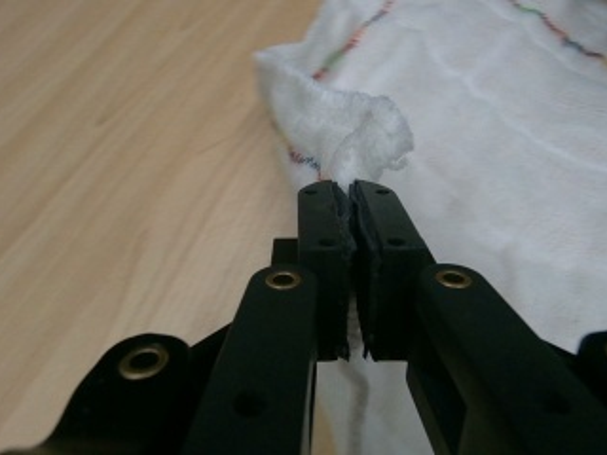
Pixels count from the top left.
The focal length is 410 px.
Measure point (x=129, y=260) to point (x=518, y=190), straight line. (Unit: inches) Around 6.4 inches
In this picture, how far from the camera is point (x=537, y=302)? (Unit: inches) Around 5.6 inches
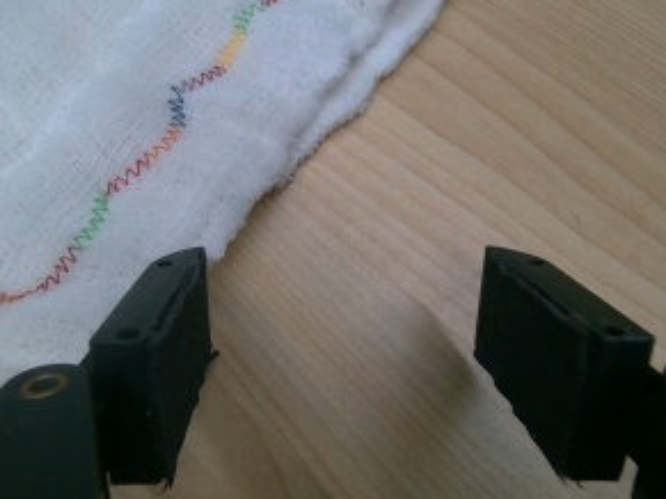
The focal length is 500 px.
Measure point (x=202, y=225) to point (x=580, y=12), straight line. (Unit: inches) Around 5.6 inches
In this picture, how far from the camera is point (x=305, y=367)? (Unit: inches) Around 4.2 inches
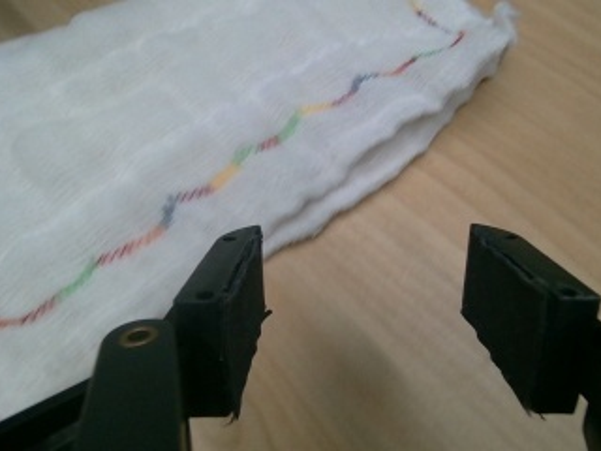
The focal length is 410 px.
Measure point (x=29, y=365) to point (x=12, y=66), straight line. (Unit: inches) Around 4.8 inches
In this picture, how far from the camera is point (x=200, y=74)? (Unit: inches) Around 7.2 inches
